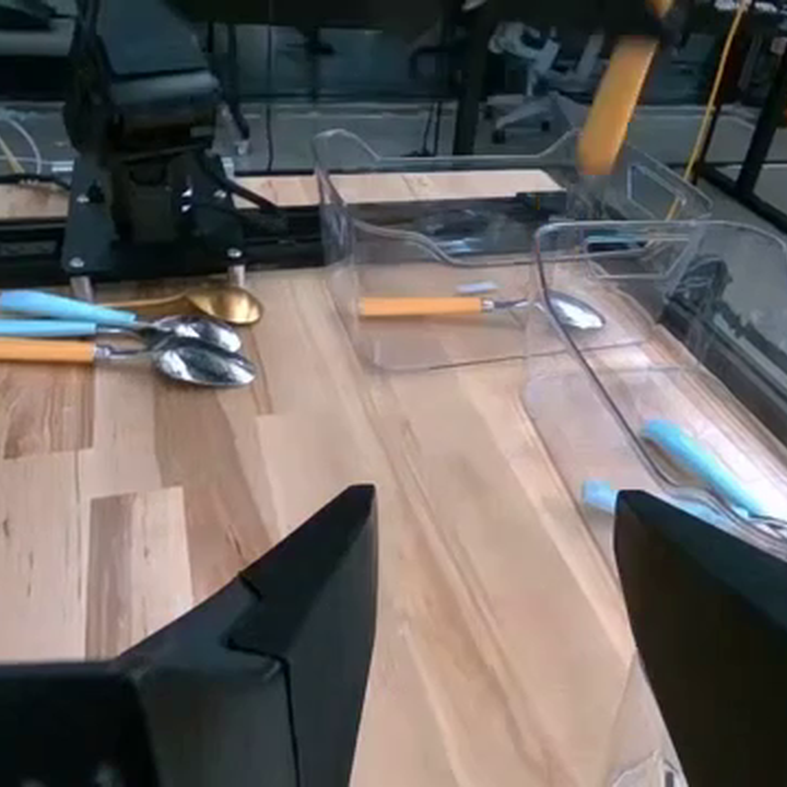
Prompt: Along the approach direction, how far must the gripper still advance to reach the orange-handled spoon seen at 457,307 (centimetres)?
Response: 41.3

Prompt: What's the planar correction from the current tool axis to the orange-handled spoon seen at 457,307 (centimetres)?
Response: left: 0.5, then down: 6.9

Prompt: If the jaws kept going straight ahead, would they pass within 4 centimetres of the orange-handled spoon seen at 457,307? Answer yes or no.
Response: No.

